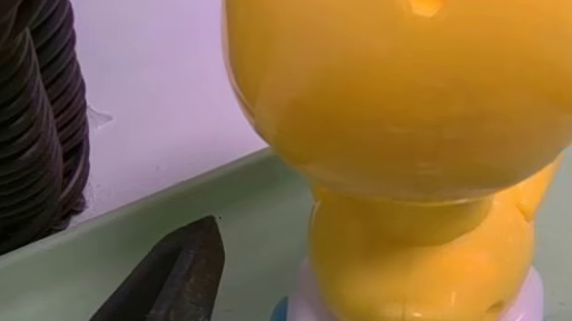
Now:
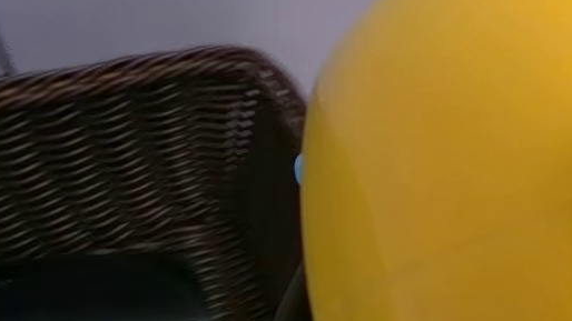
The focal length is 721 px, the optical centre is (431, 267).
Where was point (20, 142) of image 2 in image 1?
out of view
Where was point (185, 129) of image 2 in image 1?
out of view
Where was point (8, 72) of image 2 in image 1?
out of view
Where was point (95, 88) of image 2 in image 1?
out of view
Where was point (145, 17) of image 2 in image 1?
out of view
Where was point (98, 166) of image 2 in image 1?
out of view
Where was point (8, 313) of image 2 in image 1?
out of view
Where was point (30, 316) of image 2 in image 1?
out of view
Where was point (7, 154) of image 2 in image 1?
out of view
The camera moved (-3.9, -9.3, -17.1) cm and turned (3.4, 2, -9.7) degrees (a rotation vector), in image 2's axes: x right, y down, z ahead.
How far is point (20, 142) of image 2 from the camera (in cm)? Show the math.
In image 1: out of view, so can't triangulate
Depth ≈ 31.4 cm
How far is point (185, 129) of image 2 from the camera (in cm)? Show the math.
In image 1: out of view, so can't triangulate
Depth ≈ 34.4 cm
